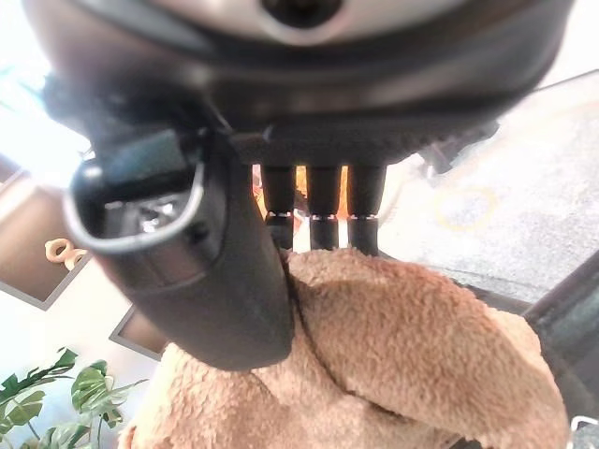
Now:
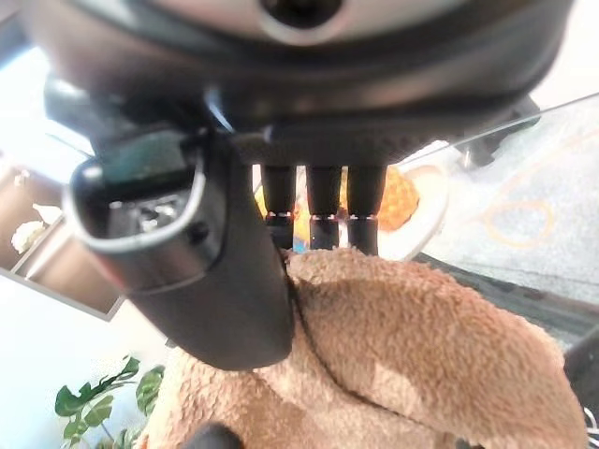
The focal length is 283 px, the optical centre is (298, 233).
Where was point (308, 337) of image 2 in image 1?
moved
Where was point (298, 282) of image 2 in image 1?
moved
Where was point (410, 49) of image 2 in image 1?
on the gripper
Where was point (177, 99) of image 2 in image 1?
on the gripper
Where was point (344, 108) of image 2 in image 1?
on the gripper
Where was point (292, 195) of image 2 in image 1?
on the gripper
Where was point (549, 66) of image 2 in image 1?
on the gripper
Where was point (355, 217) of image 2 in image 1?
on the gripper
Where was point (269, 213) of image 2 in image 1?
on the gripper
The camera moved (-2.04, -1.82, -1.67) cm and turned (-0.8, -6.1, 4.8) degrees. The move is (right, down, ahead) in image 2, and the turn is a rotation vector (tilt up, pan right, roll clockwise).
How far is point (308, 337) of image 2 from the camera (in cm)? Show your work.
In image 1: it moved, so can't triangulate
Depth ≈ 8.3 cm
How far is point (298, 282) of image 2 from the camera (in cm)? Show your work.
In image 1: it moved, so can't triangulate
Depth ≈ 8.5 cm
